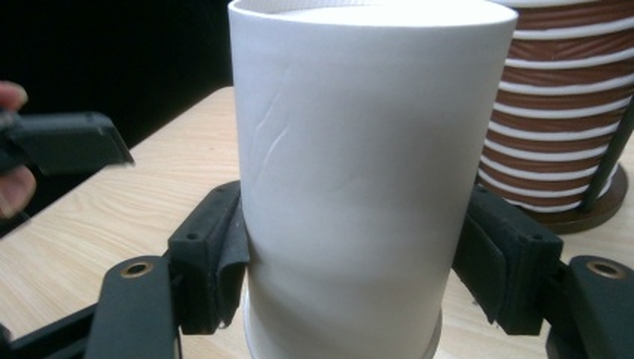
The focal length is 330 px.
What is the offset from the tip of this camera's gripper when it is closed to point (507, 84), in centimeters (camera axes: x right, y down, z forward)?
(9.4, -5.8, 6.2)

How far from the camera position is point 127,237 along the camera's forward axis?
1.127 feet

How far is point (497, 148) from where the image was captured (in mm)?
200

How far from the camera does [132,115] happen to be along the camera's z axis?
1.220 m

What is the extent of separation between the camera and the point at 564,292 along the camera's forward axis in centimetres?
6.1

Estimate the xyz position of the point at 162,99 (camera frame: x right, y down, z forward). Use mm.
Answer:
(-610, -317, 1283)

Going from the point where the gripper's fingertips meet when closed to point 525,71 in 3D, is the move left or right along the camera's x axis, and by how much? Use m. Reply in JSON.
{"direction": "right", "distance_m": 0.097}

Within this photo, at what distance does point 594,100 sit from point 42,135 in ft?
0.825

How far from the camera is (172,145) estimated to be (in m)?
0.498

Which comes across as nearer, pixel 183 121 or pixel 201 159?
pixel 201 159

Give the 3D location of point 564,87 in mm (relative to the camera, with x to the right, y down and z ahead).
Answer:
(122, -45, 158)

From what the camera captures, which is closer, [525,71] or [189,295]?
[189,295]

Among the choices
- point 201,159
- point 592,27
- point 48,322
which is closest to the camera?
point 592,27

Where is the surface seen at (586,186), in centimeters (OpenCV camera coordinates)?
(16.0, 0.4, 19.0)

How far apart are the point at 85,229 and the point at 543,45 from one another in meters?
0.456

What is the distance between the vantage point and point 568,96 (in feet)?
0.527

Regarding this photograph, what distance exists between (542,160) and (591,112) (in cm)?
3.4

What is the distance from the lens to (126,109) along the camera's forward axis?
1203mm

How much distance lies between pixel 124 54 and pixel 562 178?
4.433 feet

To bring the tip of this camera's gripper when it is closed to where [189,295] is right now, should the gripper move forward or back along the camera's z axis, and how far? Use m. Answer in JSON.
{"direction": "back", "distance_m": 0.047}

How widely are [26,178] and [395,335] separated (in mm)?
165

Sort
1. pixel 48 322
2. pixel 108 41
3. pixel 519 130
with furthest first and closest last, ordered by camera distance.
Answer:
1. pixel 108 41
2. pixel 48 322
3. pixel 519 130

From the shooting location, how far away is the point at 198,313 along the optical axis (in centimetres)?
6.7

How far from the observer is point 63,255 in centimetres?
35.1

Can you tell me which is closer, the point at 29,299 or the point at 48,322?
the point at 48,322

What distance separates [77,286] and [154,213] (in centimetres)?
9.8

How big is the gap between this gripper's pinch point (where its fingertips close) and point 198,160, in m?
0.365
